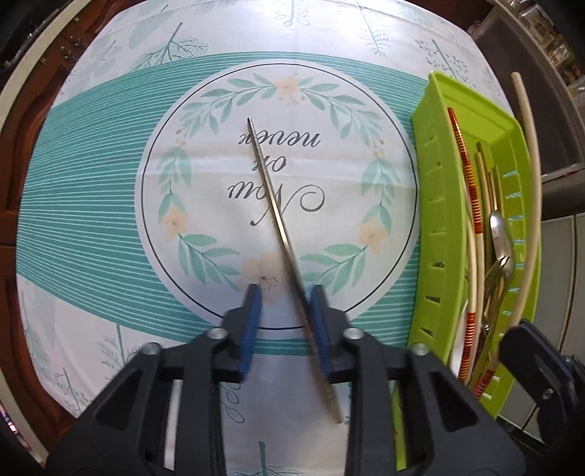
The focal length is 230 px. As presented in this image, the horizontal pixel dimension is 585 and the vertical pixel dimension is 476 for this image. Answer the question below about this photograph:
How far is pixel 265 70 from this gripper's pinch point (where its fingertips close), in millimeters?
150

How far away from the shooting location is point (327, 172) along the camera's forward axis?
0.409 feet

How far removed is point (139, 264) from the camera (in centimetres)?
11.8

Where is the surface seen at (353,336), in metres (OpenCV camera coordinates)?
(0.022, 0.035, 0.067)

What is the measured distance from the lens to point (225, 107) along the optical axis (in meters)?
0.129

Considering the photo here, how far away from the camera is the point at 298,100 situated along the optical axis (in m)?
0.130

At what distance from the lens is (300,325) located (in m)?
0.116

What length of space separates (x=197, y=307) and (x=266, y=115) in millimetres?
123

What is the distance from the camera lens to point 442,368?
0.048 meters

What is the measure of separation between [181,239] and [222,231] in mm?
26

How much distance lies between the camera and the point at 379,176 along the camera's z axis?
12.5cm

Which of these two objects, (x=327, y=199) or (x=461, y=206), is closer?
(x=461, y=206)

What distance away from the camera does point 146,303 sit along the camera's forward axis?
0.380ft

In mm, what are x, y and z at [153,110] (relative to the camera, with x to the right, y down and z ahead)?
(-100, -90, 129)

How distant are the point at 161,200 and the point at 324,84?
13.2 cm

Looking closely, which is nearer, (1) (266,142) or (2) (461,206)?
(2) (461,206)

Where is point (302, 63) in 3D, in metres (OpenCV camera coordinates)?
(0.012, -0.124, 0.134)

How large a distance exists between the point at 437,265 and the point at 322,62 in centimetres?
15.7

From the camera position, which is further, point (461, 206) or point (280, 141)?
point (280, 141)

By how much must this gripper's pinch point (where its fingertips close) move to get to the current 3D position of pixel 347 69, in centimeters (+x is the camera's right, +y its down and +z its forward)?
(4.6, -15.6, 0.3)

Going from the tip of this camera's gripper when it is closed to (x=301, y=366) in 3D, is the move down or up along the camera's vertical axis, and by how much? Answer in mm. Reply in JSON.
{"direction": "down", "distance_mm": 44}

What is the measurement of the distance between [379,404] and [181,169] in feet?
0.479

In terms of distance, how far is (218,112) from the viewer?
0.421 feet

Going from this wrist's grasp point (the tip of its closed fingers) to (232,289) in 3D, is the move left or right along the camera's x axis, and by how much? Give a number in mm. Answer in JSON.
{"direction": "left", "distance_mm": 29}

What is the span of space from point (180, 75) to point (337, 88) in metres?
0.122
